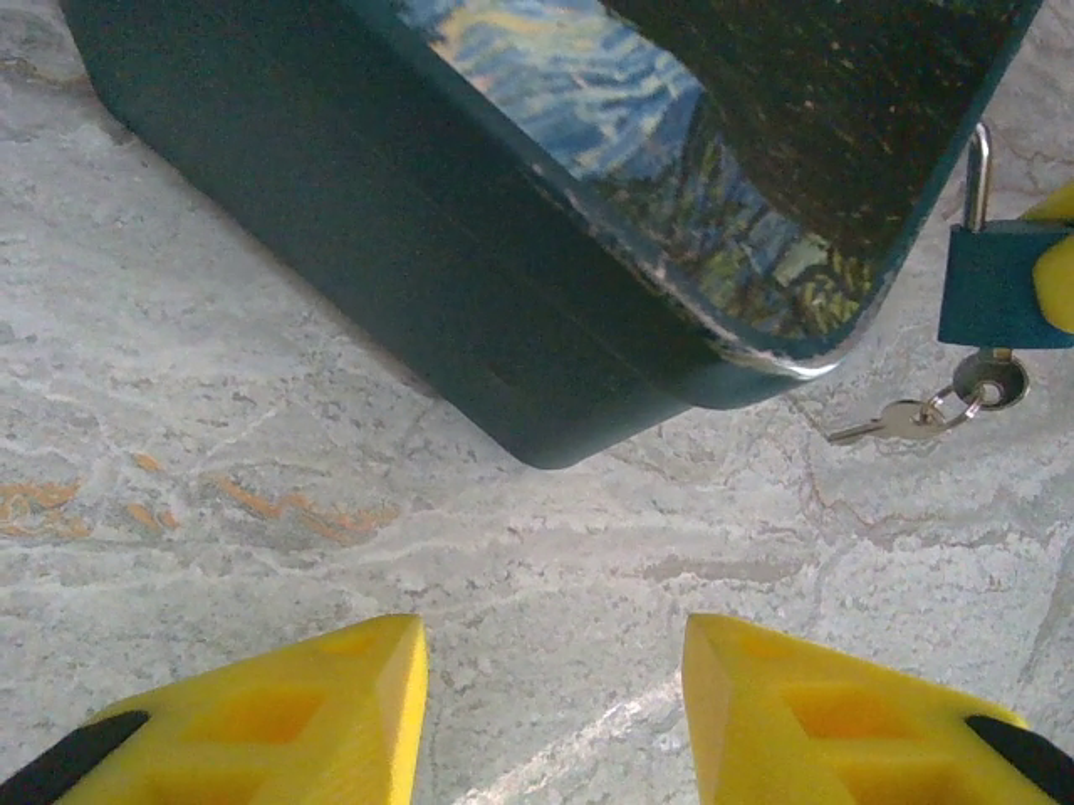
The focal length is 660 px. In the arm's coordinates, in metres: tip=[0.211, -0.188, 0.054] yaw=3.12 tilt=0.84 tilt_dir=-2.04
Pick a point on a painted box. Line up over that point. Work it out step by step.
Painted box: at (502, 336)
Going straight down, the gripper lands at: (457, 631)
Offset right in the picture ≈ -0.011 m (measured parallel to the ground, though from here the point appears right of the landing spot)
Offset up in the picture ≈ 0.043 m
Picture right, in the arm's axes = (cos(yaw), sin(yaw)) = (cos(3.12), sin(3.12)) = (-1.000, 0.022)
Picture up, in the arm's axes = (-sin(yaw), cos(yaw)) = (-0.022, -1.000)
Move = offset right × picture right + offset up × picture up = -0.011 × (-1.000, 0.022) + 0.043 × (-0.022, -1.000) = (0.010, -0.043) m
Goal = tip + move = (0.211, -0.188) + (0.010, -0.043) = (0.221, -0.231) m
Length of the move = √(0.010² + (-0.043)²) = 0.044 m
Lined up before moving (within 0.02 m)? 0.044 ≥ 0.02, so no
